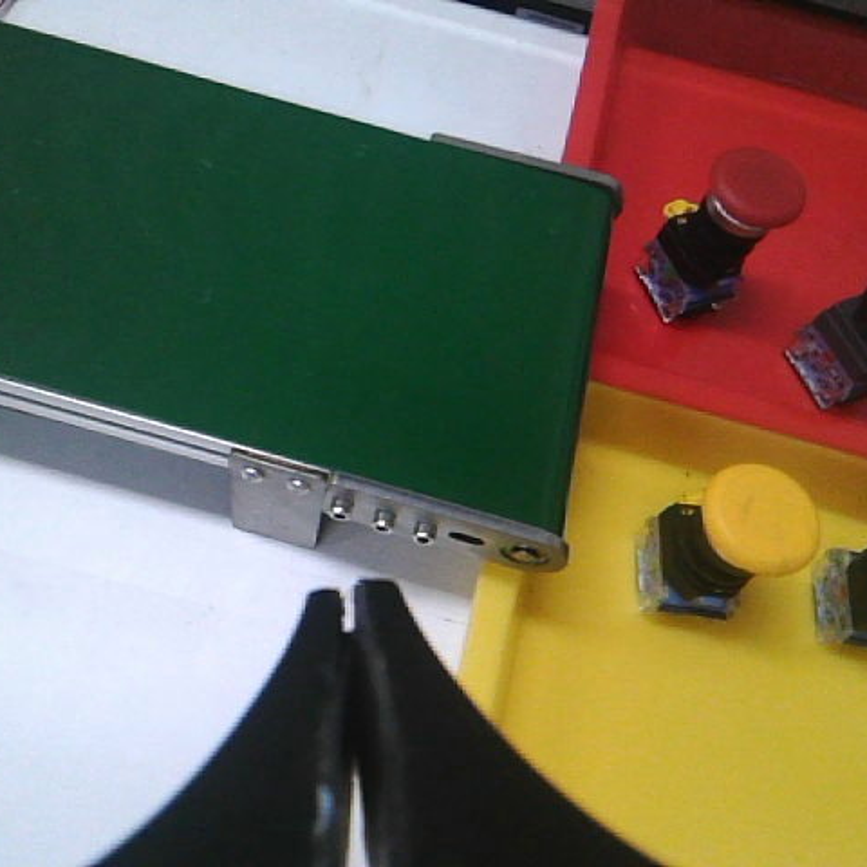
[INFO] alignment offset from the tool axis to the red button at (757, 188): Right: 6.0 inches, then up: 1.2 inches.
[INFO] gripper-frame offset to the yellow tray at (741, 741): Right: 5.5 inches, then down: 6.0 inches, then forward: 6.5 inches.
[INFO] fingers to the yellow button at (761, 524) forward along the tool axis: 6.2 inches.
[INFO] sideways move to the yellow button at (761, 524): Right: 5.0 inches.
[INFO] the red button at (757, 188) observed depth: 13.5 inches.
